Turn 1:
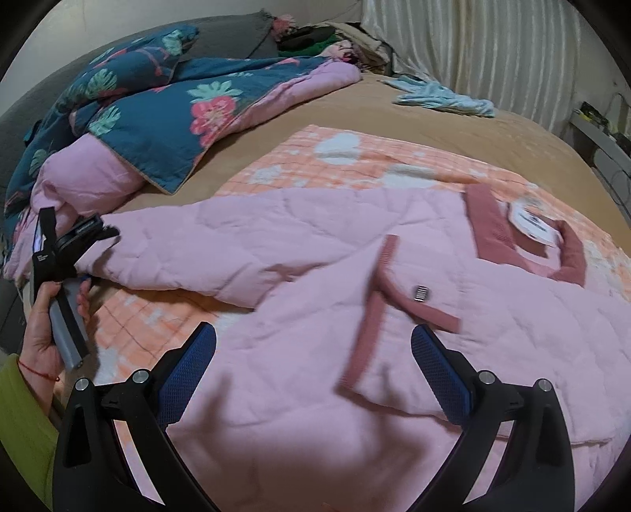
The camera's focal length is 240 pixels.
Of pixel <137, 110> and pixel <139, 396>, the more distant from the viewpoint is pixel <137, 110>.
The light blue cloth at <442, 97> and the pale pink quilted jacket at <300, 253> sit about 903 mm from each other.
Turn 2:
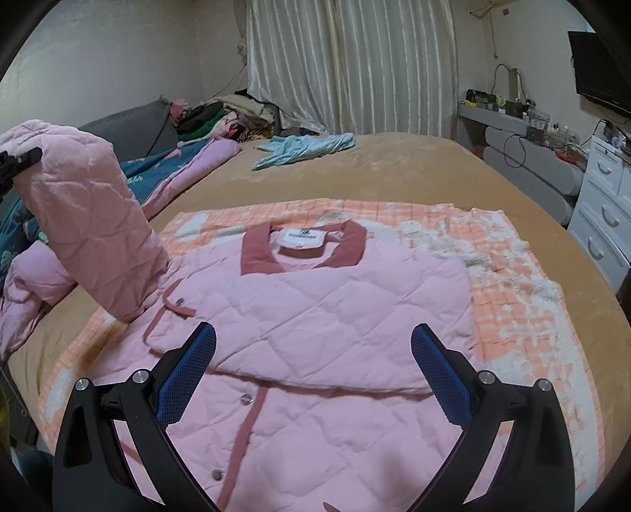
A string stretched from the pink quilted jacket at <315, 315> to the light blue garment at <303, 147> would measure 899 mm.
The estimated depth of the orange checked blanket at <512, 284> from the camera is 316 mm.
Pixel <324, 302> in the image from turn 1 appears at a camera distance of 197 mm.
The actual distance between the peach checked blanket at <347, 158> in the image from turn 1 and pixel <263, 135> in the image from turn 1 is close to 256 mm.
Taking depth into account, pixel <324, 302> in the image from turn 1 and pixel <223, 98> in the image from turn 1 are 533 mm apart.
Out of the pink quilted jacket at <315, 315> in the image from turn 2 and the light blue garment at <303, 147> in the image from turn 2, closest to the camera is the pink quilted jacket.
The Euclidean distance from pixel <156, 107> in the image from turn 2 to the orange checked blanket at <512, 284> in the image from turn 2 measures 2421 mm.
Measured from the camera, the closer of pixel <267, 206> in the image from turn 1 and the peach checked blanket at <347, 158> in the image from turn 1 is pixel <267, 206> in the image from turn 1.
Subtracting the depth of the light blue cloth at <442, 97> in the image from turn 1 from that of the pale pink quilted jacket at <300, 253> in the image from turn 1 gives -442 mm.
